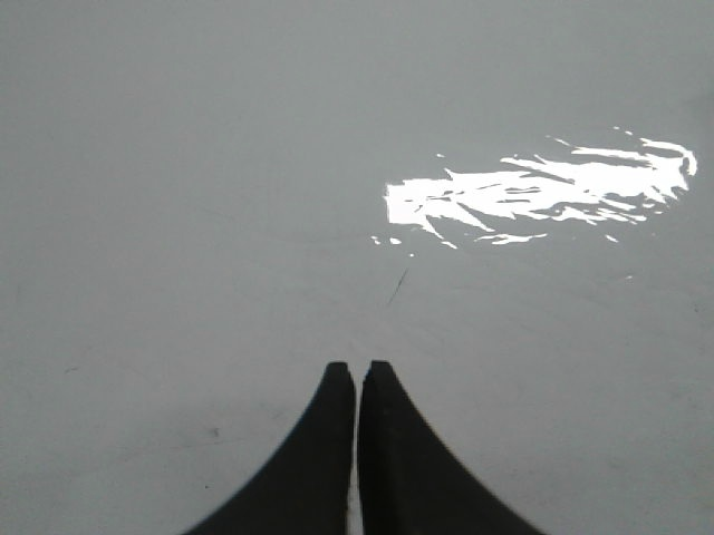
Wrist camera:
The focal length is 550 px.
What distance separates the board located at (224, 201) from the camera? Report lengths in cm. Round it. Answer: approx. 24 cm
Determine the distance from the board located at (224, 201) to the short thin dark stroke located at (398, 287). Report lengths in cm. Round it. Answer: approx. 8 cm
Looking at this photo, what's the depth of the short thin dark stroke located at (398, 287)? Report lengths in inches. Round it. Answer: approx. 9 in
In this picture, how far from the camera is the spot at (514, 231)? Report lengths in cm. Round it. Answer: approx. 23 cm
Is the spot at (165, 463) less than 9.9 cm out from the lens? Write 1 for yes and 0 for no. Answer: 0
